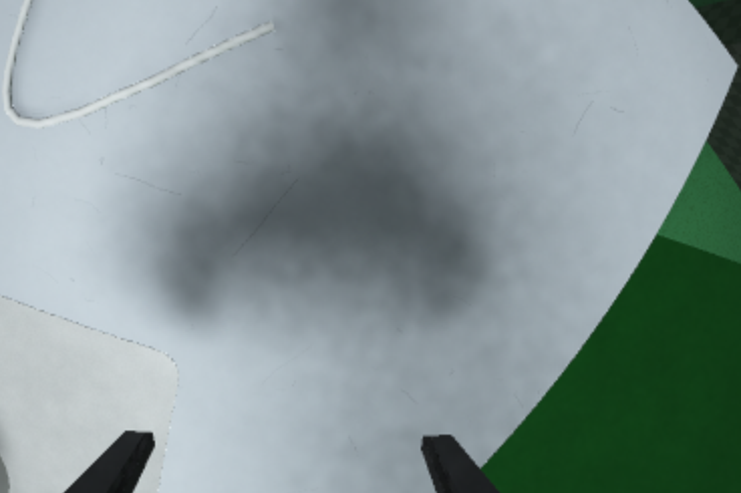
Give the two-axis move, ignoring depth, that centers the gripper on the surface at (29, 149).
10.5 cm left / 8.6 cm up
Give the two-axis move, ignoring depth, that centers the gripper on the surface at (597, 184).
12.6 cm right / 7.2 cm up
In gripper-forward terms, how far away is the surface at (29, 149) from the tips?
5.7 cm
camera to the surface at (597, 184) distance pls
17.0 cm
